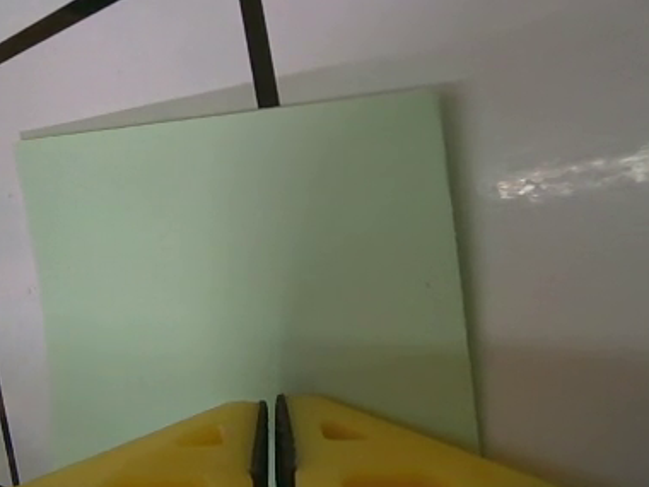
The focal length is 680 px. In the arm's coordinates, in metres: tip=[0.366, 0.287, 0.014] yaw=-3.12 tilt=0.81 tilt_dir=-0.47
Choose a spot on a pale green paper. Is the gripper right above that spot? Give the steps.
Pale green paper: pixel (251, 255)
Where the gripper would land: (292, 425)
Error right in the picture ≈ -0.006 m
Error up in the picture ≈ 0.024 m
Picture right, in the arm's axes = (cos(yaw), sin(yaw)) = (cos(-3.12), sin(-3.12)) = (-1.000, -0.022)
Picture up, in the arm's axes = (-sin(yaw), cos(yaw)) = (0.022, -1.000)
Move = error right × picture right + error up × picture up = -0.006 × (-1.000, -0.022) + 0.024 × (0.022, -1.000) = (0.007, -0.024) m
Goal = tip + move = (0.366, 0.287) + (0.007, -0.024) = (0.373, 0.263) m
Distance to move = √(0.007² + (-0.024)²) = 0.025 m
Lined up (within 0.02 m)? 0.025 ≥ 0.02, so no
